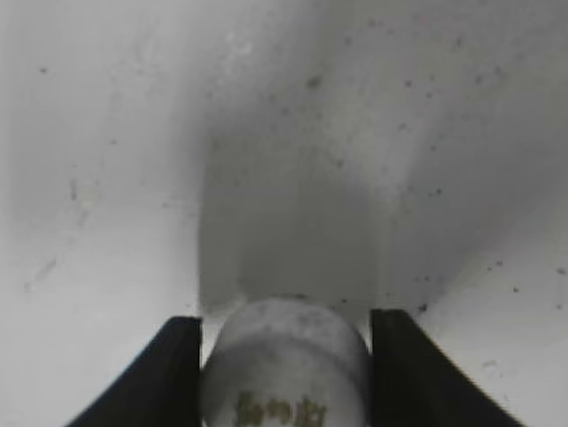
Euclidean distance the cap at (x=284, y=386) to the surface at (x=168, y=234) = 3.6 centimeters
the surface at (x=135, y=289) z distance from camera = 12.7 centimeters
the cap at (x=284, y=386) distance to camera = 10.4 centimeters
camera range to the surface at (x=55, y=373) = 13.8 centimeters
